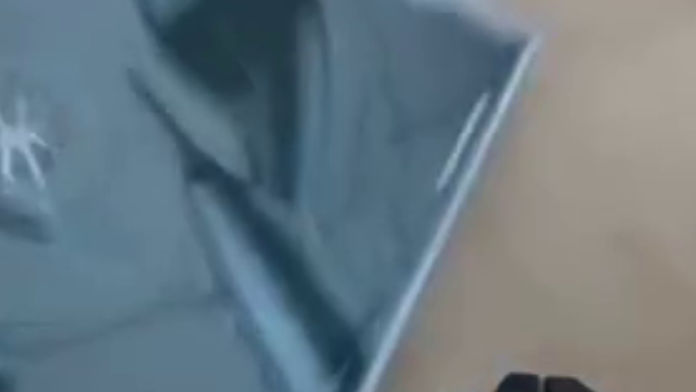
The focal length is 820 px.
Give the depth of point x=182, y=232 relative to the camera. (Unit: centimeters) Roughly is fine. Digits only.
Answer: 14
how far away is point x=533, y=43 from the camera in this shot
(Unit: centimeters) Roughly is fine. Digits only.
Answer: 16
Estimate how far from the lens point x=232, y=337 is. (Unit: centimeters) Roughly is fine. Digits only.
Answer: 14
